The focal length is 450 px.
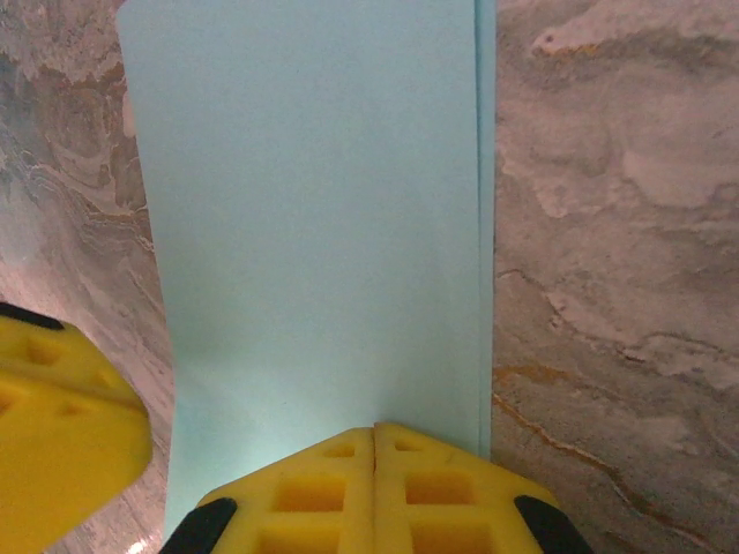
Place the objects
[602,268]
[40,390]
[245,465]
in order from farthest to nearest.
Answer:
[245,465], [40,390], [602,268]

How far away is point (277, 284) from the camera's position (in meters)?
0.10

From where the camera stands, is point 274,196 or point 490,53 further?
point 274,196

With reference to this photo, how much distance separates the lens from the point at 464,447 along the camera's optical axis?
3.23 inches

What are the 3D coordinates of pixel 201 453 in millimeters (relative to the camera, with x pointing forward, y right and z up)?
(144, -55, -56)

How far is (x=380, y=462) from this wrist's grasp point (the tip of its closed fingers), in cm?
2.0

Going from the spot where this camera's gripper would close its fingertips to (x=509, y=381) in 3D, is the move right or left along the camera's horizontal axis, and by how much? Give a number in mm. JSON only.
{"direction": "right", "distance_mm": 22}

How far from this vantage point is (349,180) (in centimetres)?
8.6

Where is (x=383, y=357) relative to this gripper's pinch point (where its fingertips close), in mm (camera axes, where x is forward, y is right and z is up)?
(-4, 1, 20)

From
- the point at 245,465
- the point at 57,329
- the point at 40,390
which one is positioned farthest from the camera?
the point at 245,465

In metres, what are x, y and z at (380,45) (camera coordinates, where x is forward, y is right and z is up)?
(0.076, 0.002, 0.039)

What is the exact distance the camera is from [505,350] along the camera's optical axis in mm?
73

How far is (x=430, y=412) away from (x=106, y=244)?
130 millimetres

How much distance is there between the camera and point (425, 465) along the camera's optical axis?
73 mm

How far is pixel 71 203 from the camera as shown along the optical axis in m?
0.17

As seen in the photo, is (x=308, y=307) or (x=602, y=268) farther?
(x=308, y=307)

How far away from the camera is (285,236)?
0.10m

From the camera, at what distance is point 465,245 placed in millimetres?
74

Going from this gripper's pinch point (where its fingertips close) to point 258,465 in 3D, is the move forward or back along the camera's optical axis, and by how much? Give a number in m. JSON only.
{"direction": "forward", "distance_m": 0.032}

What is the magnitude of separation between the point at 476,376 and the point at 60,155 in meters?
0.17

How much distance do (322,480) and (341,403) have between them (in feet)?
0.09

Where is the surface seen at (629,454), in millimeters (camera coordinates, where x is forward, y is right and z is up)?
(65, 38, -26)

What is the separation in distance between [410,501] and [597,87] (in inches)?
2.63

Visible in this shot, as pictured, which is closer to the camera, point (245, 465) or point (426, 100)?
point (426, 100)

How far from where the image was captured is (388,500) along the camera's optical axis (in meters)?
0.06

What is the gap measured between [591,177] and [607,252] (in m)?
0.01

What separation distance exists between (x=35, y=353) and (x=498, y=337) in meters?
0.10
